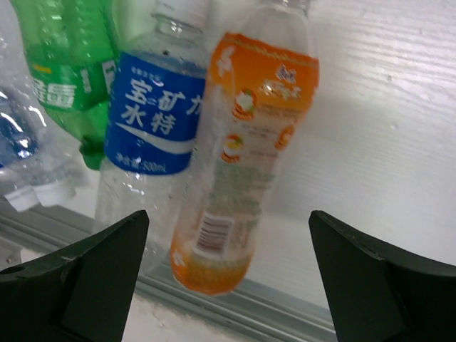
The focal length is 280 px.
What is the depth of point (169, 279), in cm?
31.5
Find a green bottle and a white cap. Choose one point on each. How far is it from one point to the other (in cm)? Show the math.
Green bottle: pixel (68, 50), depth ≈ 17.0 cm
White cap: pixel (190, 12), depth ≈ 15.9 cm
Offset across the image ≈ 7.8 cm
Depth offset = 17.0 - 15.9 = 1.1 cm
Straight-line distance = √(offset across the image² + depth offset²) = √(7.8² + 1.1²) = 7.9 cm
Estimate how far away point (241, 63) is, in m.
0.136
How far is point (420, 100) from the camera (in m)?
0.172
